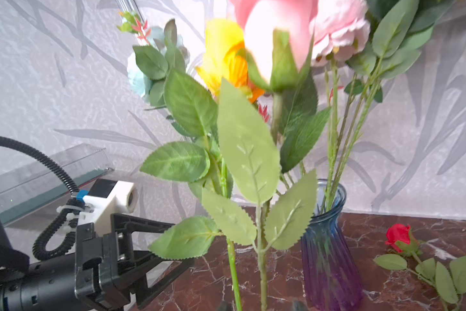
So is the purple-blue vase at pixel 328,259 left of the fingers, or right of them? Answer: right
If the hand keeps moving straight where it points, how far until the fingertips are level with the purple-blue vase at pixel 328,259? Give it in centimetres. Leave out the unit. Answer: 19.8
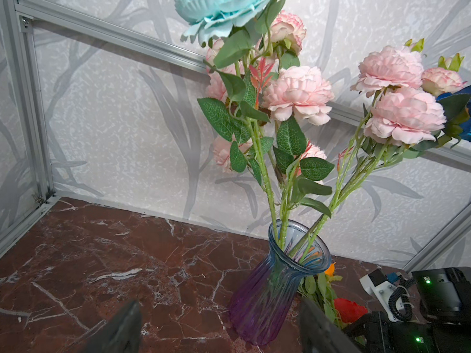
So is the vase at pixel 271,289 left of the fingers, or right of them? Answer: right
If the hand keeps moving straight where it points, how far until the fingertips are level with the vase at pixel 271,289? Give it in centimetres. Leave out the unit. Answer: 18.3
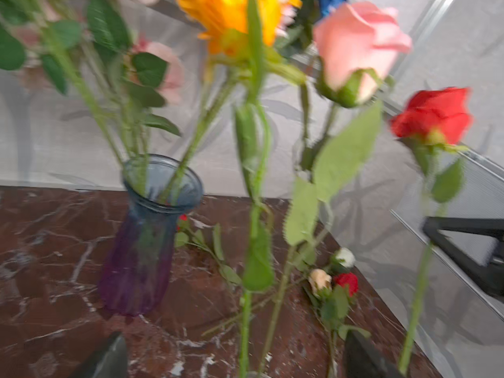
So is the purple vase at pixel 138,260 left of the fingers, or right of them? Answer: left
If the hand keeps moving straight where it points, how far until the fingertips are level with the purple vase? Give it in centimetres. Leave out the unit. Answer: 22.1
